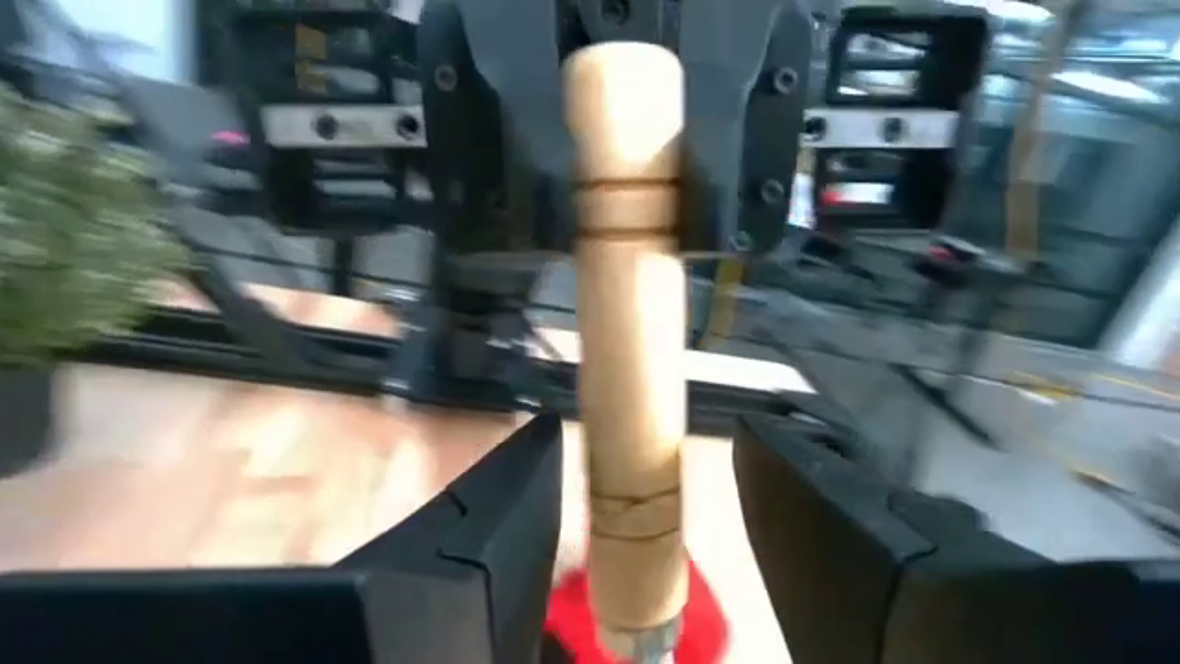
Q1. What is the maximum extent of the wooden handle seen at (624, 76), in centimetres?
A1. 9.9

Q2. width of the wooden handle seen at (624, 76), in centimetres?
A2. 1.7

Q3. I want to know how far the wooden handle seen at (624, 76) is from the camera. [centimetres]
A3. 8.9

